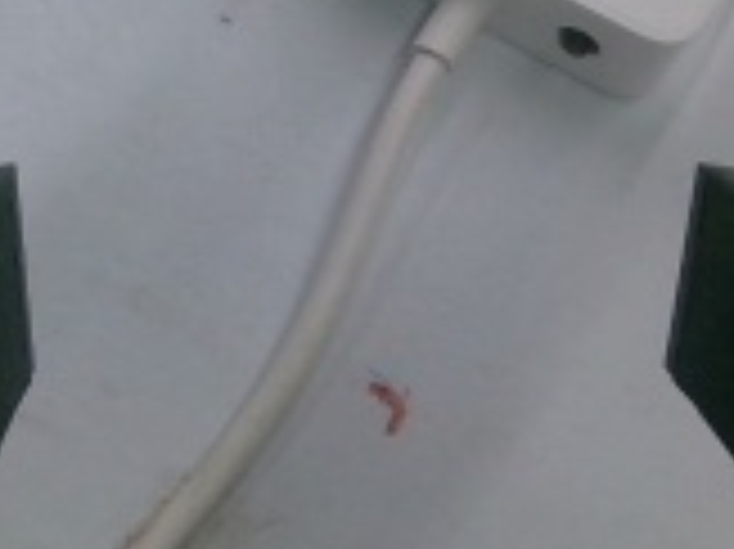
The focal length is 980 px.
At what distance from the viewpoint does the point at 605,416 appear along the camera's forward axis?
20.6 centimetres

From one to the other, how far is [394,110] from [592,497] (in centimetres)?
8.8

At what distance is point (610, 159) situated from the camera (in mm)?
216

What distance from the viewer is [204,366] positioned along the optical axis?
20.6cm

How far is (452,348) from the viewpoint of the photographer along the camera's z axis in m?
0.21

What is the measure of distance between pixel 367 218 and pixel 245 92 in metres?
0.04

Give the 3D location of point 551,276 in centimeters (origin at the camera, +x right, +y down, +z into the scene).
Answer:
(3.8, 0.0, 21.1)

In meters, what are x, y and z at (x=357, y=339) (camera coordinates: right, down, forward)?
(-0.003, 0.014, 0.208)

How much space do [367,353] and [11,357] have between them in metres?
0.10

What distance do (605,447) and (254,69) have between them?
0.360ft

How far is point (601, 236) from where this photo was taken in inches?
8.38

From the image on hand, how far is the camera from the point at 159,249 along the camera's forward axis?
21.0 centimetres

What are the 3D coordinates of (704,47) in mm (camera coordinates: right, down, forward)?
(73, -50, 220)

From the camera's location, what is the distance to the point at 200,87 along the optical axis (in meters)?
0.22

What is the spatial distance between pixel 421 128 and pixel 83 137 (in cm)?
7.5

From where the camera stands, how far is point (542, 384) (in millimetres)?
207

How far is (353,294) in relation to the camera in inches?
8.24

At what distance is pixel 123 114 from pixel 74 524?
0.293 feet
